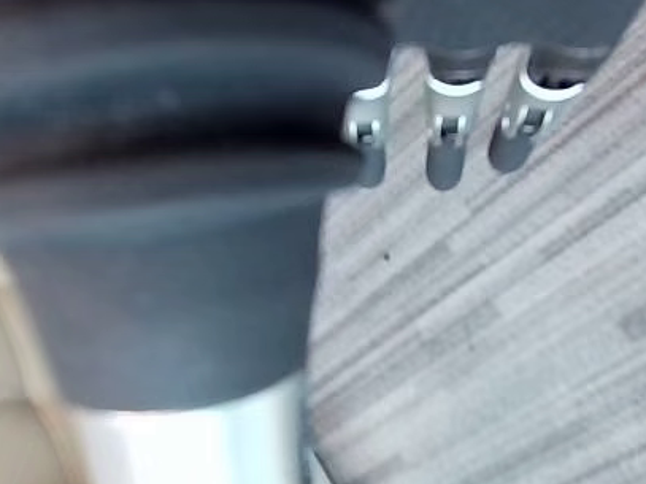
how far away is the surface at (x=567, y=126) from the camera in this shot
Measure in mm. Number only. 512
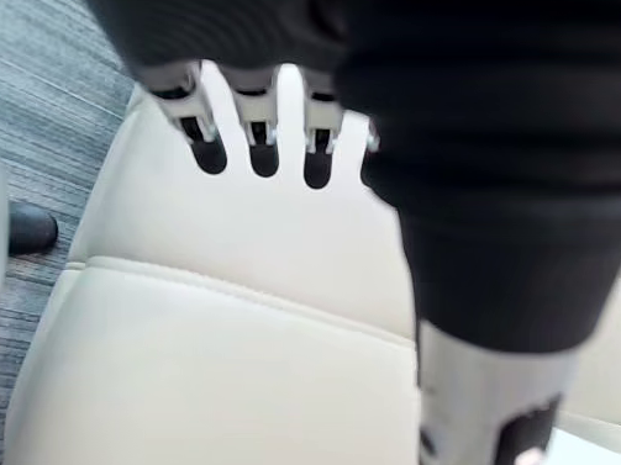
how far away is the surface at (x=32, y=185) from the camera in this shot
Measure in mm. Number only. 498
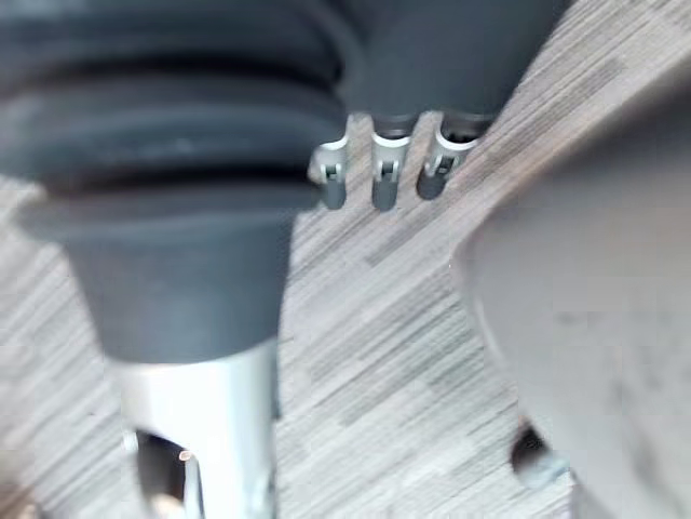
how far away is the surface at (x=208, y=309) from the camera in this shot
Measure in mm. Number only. 66
